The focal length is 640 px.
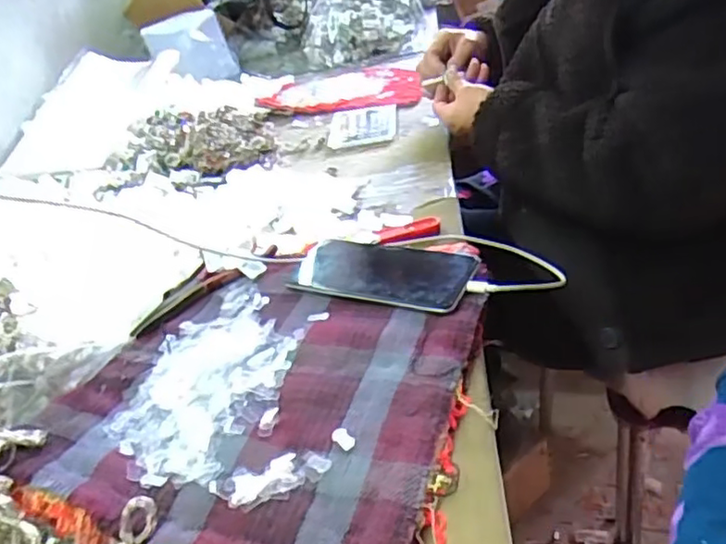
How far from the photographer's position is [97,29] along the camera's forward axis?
132.7cm

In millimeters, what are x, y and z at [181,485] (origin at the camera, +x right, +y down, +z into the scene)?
(-116, 136, 417)

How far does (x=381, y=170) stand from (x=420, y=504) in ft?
1.648

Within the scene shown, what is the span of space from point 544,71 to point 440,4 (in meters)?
1.045

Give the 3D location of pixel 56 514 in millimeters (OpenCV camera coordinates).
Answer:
(-187, 149, 401)

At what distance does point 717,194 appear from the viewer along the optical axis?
64.1 cm

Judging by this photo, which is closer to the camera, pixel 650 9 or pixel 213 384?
pixel 213 384

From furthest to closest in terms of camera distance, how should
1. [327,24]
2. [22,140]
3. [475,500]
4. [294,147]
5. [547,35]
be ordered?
[327,24] > [22,140] > [294,147] > [547,35] > [475,500]

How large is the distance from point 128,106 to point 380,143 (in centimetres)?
48.3

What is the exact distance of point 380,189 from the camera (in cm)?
75.5

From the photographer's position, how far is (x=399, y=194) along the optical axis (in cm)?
73.2

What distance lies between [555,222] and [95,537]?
0.534 meters

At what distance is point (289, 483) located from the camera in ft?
1.314

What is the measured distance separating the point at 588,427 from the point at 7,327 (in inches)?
44.47

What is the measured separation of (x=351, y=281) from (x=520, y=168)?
268mm

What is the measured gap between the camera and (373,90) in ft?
3.540

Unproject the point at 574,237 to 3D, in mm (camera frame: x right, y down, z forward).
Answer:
(232, -38, 698)

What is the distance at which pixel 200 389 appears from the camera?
0.482 meters

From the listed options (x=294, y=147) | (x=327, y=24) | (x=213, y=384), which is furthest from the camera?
(x=327, y=24)

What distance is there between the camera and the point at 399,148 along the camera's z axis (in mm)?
851

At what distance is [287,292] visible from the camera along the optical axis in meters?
0.575

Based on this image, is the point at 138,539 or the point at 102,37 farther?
the point at 102,37

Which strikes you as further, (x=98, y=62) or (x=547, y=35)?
(x=98, y=62)
